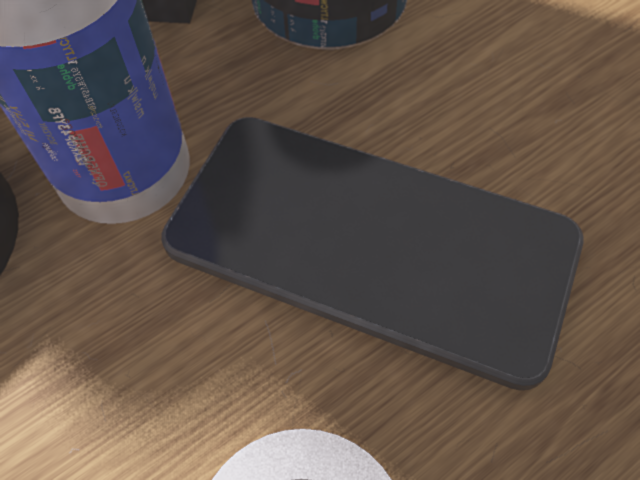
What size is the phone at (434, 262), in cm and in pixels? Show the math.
Actual size ≈ 14.4 cm
Edge pixels: (198, 173), (565, 312)
Size in the image = √((565 − 198)² + (312 − 173)²) = 392 px
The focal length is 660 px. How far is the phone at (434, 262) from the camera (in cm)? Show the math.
Distance from the camera = focal length × actual size ÷ size in the image = 660 × 14.4 ÷ 392 = 24.2 cm
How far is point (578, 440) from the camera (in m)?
0.211
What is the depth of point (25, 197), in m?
0.264
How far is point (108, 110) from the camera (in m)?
0.208
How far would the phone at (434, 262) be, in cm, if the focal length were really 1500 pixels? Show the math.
Distance from the camera = focal length × actual size ÷ size in the image = 1500 × 14.4 ÷ 392 = 55.1 cm
